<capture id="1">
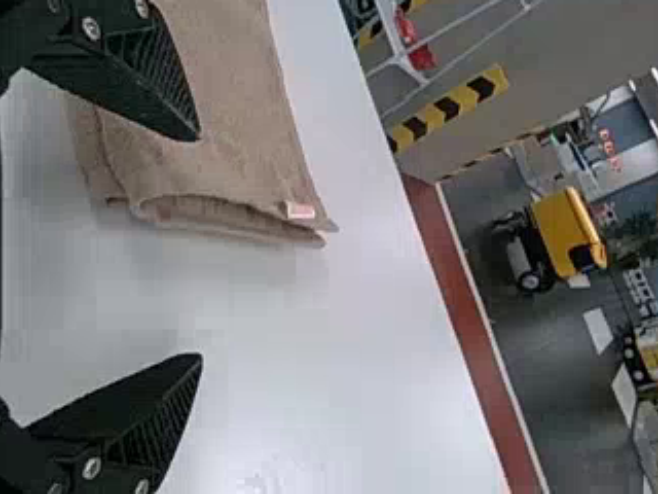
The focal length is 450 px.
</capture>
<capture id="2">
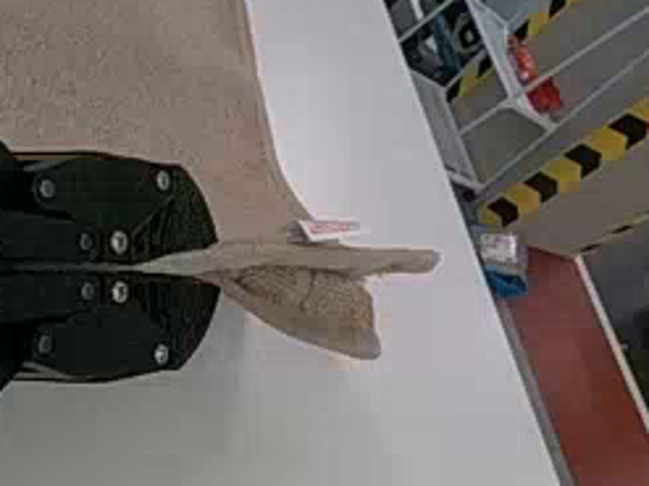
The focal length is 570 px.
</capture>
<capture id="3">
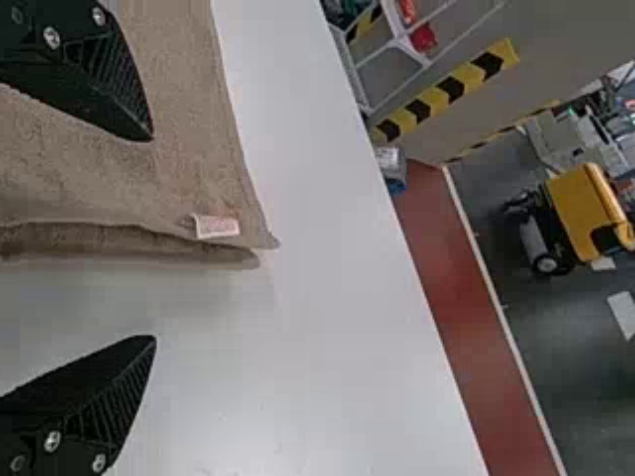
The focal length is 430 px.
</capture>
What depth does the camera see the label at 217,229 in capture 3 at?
approximately 24.6 cm
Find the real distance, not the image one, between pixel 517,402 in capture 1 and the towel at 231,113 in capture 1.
approximately 300.9 cm
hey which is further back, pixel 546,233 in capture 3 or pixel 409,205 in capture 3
pixel 546,233 in capture 3
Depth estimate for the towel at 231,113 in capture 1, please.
approximately 33.2 cm
